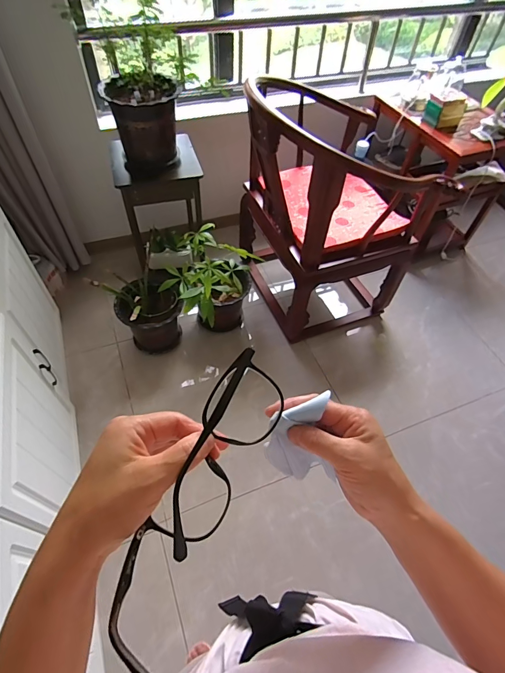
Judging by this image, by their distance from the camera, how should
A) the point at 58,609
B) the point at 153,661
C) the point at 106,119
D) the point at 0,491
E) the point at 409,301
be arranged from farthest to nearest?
the point at 409,301
the point at 106,119
the point at 153,661
the point at 0,491
the point at 58,609

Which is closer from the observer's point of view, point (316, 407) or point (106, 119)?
point (316, 407)

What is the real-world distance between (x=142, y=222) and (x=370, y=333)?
3.963 ft

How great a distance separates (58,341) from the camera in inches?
59.32

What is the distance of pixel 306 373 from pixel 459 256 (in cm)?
124.4

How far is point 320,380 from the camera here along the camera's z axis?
63.38 inches

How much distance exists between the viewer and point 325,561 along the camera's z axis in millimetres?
1214

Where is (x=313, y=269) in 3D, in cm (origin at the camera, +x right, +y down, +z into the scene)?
(22.0, -24.1, 134.9)

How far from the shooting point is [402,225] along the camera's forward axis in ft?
4.75

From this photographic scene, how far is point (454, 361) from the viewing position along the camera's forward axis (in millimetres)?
1703

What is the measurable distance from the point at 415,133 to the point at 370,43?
0.46 m

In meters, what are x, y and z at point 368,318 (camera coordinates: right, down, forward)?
(0.567, -0.089, 1.823)

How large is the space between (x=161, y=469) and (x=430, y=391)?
1.59 metres

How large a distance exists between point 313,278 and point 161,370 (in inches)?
29.86

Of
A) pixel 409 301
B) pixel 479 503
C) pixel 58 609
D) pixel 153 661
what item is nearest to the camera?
pixel 58 609

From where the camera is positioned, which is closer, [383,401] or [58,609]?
[58,609]

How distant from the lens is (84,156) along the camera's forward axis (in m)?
1.54

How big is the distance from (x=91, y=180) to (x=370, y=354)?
145.3 cm

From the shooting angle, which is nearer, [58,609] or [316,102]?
[58,609]

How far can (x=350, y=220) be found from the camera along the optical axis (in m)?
1.46

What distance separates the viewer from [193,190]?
1490 mm

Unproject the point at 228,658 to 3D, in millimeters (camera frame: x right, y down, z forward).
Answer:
(-24, 330, 383)

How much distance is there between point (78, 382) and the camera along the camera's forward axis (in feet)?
5.11
